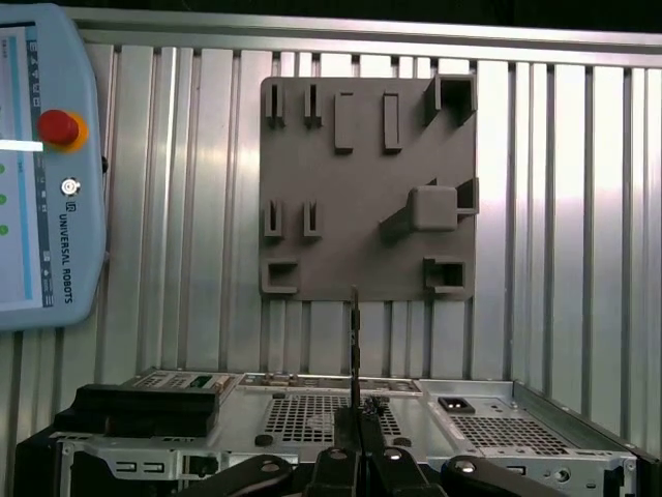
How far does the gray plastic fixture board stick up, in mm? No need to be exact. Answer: 145 millimetres.
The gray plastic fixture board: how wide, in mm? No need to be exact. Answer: 199 millimetres.
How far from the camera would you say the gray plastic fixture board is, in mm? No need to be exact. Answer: 395 millimetres.
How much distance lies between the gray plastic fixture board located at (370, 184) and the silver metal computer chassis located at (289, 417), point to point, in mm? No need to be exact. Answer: 224 millimetres.
